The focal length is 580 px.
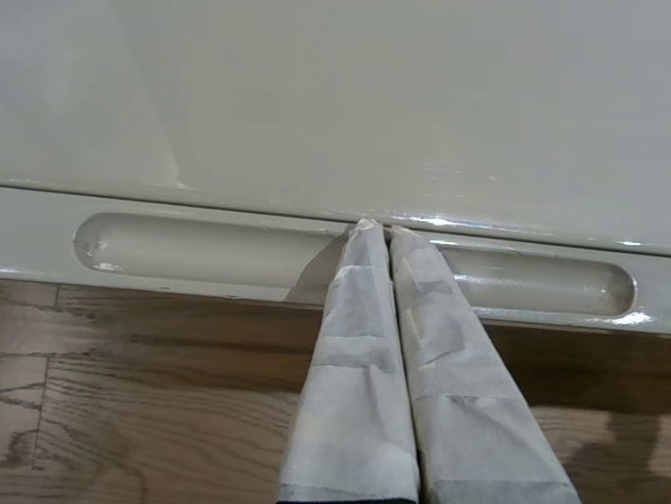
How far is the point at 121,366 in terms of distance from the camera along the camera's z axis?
69.3cm

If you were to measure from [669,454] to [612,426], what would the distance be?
0.302 feet

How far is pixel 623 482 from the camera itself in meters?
0.753

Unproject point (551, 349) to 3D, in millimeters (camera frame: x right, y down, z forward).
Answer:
(289, 130, 769)

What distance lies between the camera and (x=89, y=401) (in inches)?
26.82

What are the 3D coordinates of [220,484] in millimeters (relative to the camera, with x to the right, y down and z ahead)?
(-139, 279, 682)

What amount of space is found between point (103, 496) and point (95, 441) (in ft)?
0.210

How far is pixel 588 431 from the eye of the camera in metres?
0.758

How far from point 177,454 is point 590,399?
0.540 meters

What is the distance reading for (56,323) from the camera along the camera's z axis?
27.39 inches

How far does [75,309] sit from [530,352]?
1.910 feet

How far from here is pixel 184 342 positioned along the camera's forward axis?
0.709m

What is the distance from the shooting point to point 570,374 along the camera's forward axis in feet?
2.518

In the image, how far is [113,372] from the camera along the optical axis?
691 millimetres

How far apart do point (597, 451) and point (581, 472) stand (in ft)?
0.119

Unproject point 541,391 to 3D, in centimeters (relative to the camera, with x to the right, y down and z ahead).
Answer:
(27.2, 18.5, 75.7)

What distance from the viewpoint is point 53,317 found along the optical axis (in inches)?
27.45

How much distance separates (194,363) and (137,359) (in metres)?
0.068
